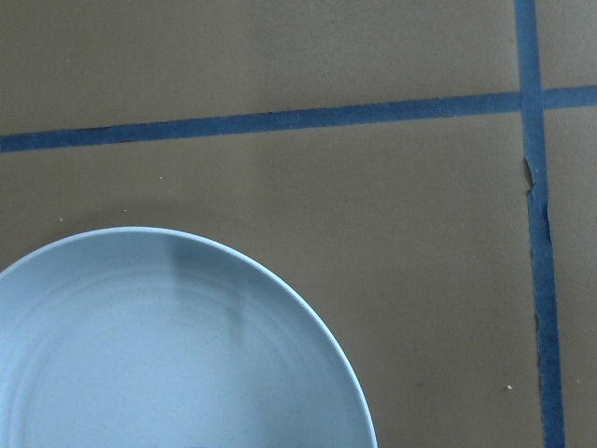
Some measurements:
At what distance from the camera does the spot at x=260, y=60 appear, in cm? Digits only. 23.0
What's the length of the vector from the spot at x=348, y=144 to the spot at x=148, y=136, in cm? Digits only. 10.8
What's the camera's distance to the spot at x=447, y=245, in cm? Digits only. 21.8
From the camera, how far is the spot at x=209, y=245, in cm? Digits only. 20.6
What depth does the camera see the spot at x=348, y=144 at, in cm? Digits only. 22.4
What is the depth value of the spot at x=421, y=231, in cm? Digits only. 21.9
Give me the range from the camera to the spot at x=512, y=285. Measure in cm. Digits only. 21.4
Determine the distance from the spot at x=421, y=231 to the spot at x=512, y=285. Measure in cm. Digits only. 5.2
